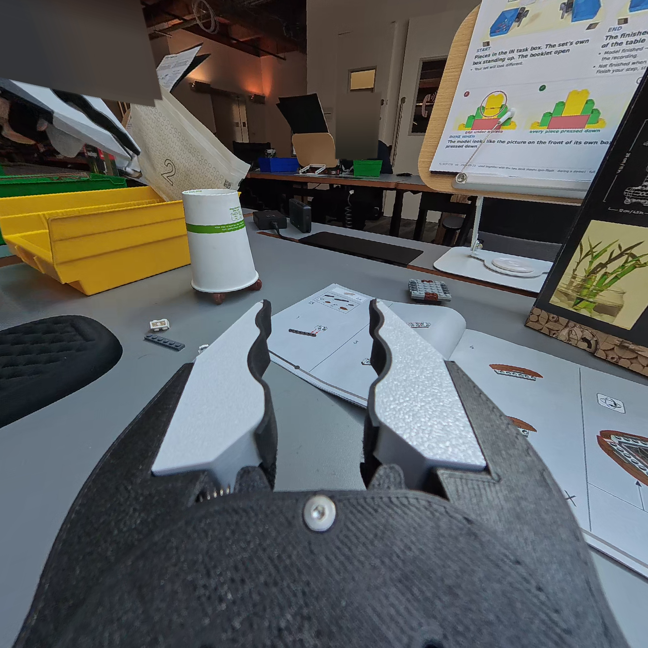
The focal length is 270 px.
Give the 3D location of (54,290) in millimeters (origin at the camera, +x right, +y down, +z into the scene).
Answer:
(-372, -46, 375)

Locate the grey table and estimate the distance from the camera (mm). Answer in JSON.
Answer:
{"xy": [70, 456], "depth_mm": 176}

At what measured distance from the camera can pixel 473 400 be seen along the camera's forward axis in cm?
7.7

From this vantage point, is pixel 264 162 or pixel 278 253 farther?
pixel 264 162

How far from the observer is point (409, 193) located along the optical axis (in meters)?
4.399

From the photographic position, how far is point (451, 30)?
130.96 inches

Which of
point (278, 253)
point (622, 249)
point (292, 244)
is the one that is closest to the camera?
point (622, 249)

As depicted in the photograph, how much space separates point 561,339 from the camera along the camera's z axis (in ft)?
0.949

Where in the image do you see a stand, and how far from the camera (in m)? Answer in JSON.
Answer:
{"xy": [443, 95], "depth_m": 0.390}

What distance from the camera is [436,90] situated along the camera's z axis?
3658 mm

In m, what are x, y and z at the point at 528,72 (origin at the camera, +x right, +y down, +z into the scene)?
(0.251, -0.310, 0.334)

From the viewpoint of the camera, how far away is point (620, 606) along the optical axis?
12.1 cm

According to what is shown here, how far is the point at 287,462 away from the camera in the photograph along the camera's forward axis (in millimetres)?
175

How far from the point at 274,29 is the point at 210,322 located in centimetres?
699.7

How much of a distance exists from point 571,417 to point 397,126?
498.8cm

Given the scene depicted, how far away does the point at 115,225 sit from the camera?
0.353 metres

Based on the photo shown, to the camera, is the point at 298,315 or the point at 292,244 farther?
the point at 292,244

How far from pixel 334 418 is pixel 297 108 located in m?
2.151

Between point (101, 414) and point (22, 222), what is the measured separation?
0.431 metres

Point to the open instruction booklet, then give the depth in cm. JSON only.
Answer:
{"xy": [333, 343], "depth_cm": 28.0}

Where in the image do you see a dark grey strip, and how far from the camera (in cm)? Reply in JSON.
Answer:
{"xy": [164, 342], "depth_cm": 27.3}
